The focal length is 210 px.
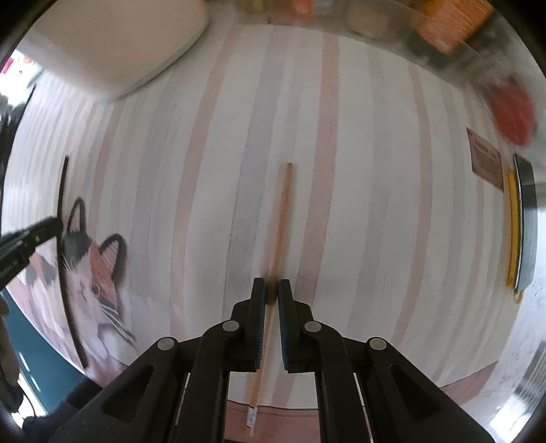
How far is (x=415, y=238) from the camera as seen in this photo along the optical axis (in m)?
0.12

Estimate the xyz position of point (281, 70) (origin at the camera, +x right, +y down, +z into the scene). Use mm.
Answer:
(5, -116, 118)

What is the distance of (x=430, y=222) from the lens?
0.389 feet

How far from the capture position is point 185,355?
6.2 centimetres

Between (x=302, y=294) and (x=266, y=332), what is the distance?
0.04 meters

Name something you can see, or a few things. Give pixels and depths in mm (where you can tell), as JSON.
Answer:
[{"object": "light wooden chopstick", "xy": [283, 211], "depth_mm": 122}, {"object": "brown label", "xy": [484, 163]}, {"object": "cat mat", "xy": [92, 276]}]

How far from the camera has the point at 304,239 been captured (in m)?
0.12

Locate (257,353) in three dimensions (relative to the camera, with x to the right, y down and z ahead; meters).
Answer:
(-0.006, 0.044, 0.067)

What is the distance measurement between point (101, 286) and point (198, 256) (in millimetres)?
106

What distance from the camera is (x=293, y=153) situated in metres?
0.12

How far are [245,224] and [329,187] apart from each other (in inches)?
2.14

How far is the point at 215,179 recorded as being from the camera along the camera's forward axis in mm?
123

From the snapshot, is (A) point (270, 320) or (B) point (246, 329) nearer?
(B) point (246, 329)

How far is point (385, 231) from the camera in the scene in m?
0.12

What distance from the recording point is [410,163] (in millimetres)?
117

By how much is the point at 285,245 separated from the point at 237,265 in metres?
0.03
